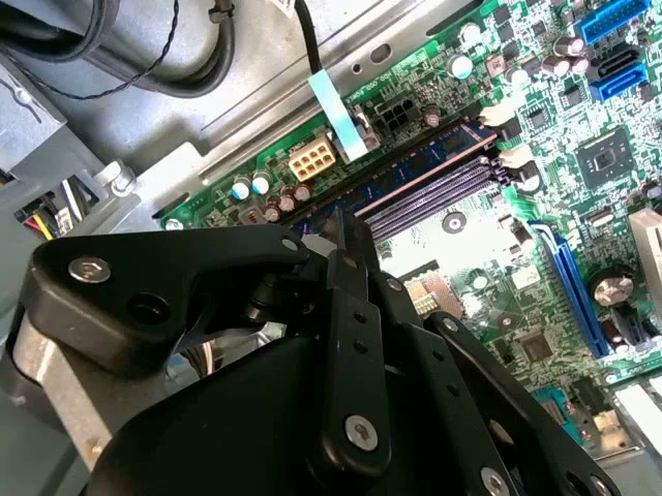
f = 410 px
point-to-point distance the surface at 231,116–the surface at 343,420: 16.3 centimetres
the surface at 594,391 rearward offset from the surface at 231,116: 6.2 centimetres
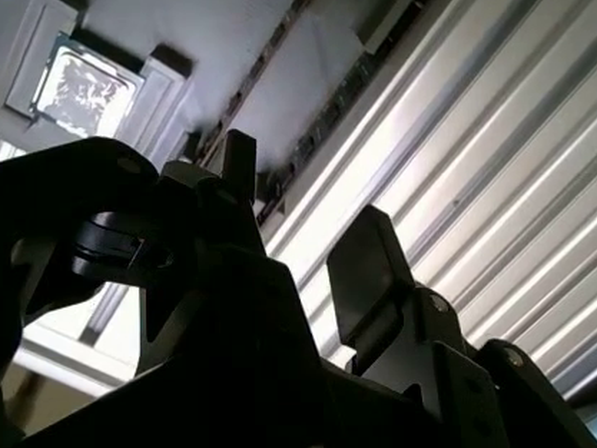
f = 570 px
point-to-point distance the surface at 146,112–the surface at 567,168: 19.3 centimetres
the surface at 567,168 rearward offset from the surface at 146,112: 3.6 centimetres
